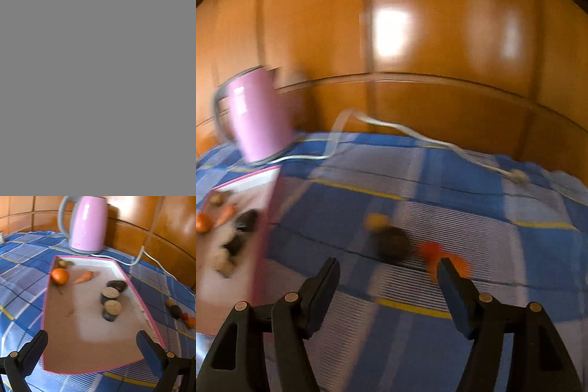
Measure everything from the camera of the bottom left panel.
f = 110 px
The photo places the pink-rimmed tray near (138, 297) at a depth of 231 millimetres.
Of the pink kettle near (88, 225) and the small yellowish fruit near (62, 263), the one in front from the camera's view is the small yellowish fruit.
In the real scene, the spot at (136, 301) and the pink-rimmed tray near (138, 297) are separated by 9 millimetres, point to point.
